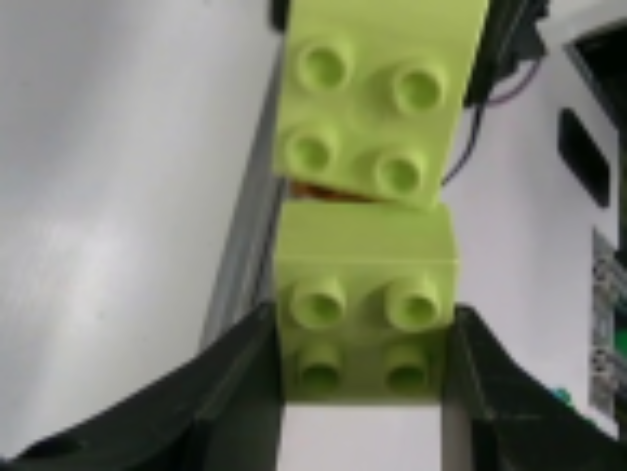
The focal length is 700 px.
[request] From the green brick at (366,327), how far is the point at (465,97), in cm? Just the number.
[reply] 4.6
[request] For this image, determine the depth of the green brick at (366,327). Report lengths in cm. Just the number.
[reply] 12.7
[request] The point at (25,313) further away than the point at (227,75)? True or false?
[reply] False
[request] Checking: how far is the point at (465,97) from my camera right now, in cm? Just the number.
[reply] 12.9
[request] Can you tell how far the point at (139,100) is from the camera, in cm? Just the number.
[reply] 39.4
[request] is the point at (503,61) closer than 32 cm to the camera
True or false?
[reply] True
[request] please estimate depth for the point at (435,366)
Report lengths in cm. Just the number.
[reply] 13.2
